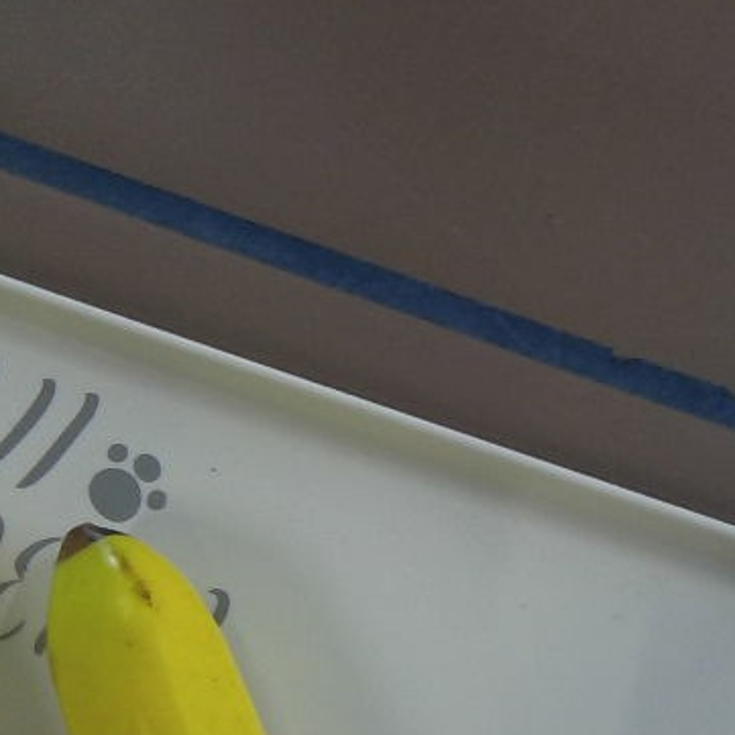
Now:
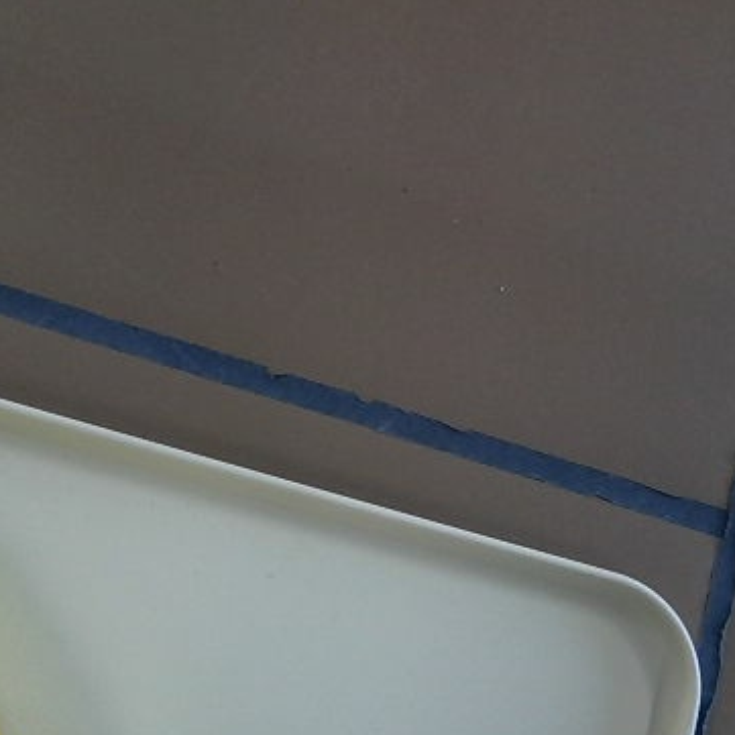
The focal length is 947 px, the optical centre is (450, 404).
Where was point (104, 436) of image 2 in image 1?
[420, 430]
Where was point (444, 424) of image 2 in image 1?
out of view
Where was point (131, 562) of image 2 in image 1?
[447, 589]
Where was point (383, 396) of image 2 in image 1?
out of view
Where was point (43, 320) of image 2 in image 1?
[341, 282]
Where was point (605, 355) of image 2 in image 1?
out of view
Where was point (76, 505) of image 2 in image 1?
[382, 514]
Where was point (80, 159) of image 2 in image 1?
[384, 84]
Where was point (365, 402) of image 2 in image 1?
[734, 398]
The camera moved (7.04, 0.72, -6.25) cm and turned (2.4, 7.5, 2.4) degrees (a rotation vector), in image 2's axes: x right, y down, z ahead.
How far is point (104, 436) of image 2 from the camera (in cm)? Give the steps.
Match in image 1: (420, 430)
Lens distortion: small
With the camera's turn undone = (420, 430) rotated by (-2.4, -7.5, -2.4) degrees = (296, 474)
Parallax in x = 296 - 104 = 192 px
Pixels from centre = 296 - 450 = -154 px
Depth = (focal length * move right - pixels from centre * move ahead) / parallax = (947 * 7.04 - (-154) * (-6.25)) / 192 = (6666.88 - 962.5) / 192 = 5704.38 / 192 = 29.7 cm
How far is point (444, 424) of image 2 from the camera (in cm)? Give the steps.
Match in image 1: out of view, so can't triangulate
Estimated depth ≈ 32.1 cm
